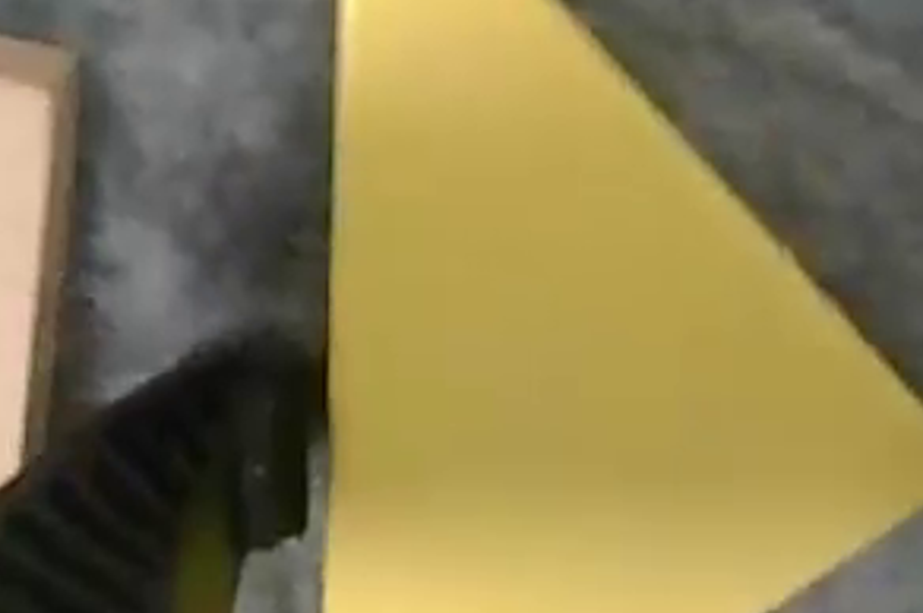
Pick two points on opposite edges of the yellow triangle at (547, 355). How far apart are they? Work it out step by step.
Physical span ≈ 4.1 cm
Opposite edges: (330, 350), (883, 365)
Span in the image = sqrt((883 - 330)^2 + (365 - 350)^2) = 553 px
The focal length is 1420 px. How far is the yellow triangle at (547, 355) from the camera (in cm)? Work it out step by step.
Distance = focal length * physical span / span in the image = 1420 * 4.1 / 553 = 10.5 cm
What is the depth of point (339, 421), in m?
0.108
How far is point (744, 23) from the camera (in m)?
0.103
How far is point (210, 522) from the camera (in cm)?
10.4
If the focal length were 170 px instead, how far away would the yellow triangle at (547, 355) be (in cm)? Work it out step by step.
Distance = focal length * physical span / span in the image = 170 * 4.1 / 553 = 1.3 cm
